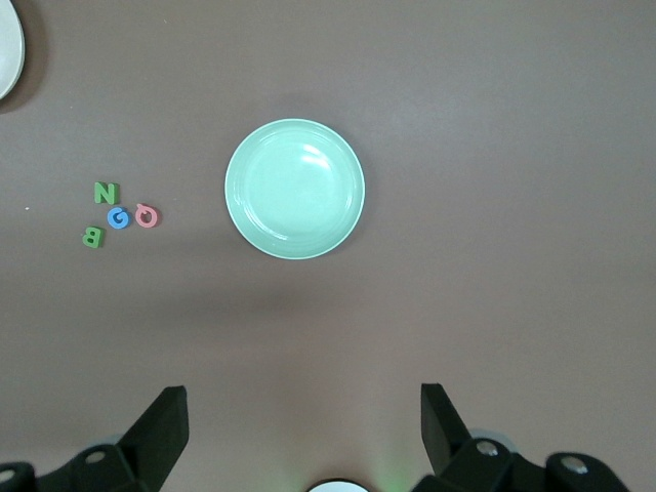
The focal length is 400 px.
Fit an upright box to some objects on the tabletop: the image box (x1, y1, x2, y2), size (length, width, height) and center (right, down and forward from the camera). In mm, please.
1. mint green plate: [224, 119, 365, 259], [194, 193, 18], [-47, -81, 577] mm

